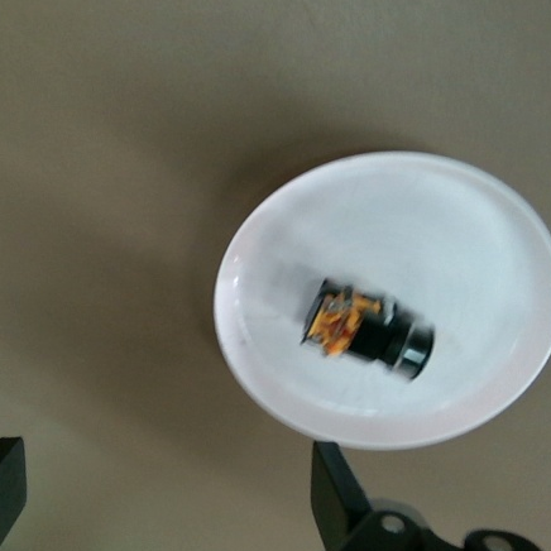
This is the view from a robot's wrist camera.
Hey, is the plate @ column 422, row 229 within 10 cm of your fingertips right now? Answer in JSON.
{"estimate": false}
